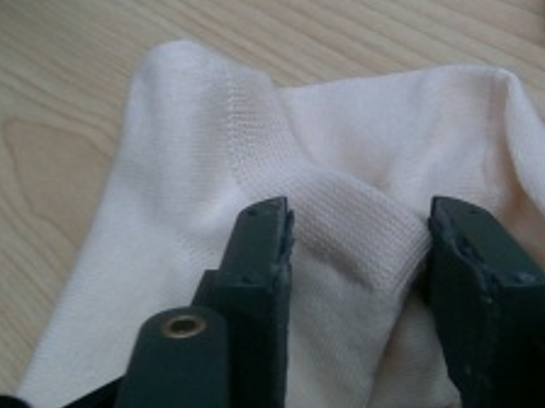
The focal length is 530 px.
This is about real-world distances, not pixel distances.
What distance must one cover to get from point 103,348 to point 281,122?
5.8 centimetres

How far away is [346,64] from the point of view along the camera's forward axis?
146mm

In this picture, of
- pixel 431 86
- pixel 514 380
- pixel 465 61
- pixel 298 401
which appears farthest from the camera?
pixel 465 61

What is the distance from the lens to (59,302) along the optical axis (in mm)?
106

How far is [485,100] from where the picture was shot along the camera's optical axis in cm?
10.7

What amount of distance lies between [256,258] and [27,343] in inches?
2.47

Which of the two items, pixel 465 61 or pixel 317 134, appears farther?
pixel 465 61

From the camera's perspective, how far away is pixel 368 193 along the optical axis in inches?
3.79

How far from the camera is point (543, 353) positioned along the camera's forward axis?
67 mm

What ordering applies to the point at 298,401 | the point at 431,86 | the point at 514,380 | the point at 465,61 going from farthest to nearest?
the point at 465,61
the point at 431,86
the point at 298,401
the point at 514,380

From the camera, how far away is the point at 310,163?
106mm

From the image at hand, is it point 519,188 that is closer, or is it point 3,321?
point 519,188

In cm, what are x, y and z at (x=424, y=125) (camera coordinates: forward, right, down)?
(10.7, 3.2, -1.6)

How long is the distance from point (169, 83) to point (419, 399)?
0.086 m

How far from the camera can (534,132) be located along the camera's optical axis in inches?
3.85

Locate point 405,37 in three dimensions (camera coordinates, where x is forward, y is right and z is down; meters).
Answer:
(0.149, 0.038, -0.048)

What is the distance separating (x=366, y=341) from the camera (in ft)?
0.295

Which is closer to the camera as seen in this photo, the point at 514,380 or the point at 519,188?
the point at 514,380

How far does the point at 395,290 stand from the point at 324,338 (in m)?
0.015

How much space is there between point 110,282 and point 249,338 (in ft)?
0.131

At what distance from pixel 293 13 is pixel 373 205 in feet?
0.287

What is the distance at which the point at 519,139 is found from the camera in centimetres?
9.8

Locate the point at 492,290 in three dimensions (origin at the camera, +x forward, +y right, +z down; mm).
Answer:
(70, 30, 12)
